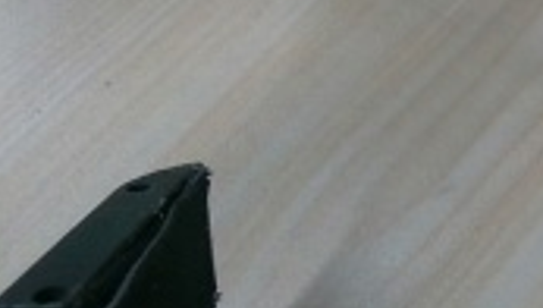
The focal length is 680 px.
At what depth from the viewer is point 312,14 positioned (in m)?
0.15

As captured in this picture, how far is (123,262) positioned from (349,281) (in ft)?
0.17

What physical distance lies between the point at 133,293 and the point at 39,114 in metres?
0.09

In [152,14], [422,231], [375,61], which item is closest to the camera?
[422,231]

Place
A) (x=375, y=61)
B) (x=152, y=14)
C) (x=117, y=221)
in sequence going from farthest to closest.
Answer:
(x=152, y=14) → (x=375, y=61) → (x=117, y=221)

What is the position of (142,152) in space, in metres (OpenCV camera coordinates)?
(-0.025, 0.000, 0.146)

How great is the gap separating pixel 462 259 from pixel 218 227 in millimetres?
46

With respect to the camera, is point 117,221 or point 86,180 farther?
point 86,180

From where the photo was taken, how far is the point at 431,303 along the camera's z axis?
113 millimetres

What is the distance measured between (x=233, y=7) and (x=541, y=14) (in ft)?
0.23

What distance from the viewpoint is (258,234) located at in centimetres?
12.9

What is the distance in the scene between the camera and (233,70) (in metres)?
0.15

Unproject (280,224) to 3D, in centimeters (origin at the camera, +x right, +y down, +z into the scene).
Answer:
(0.2, 1.3, 12.9)

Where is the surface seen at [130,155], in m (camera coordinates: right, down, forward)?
(-0.027, 0.000, 0.146)

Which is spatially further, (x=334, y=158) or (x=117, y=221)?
(x=334, y=158)

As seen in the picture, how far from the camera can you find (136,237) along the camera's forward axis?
81mm

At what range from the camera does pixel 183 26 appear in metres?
0.16

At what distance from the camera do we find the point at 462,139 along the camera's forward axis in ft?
0.42

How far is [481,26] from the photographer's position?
13.9 centimetres

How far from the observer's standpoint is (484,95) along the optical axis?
0.427ft
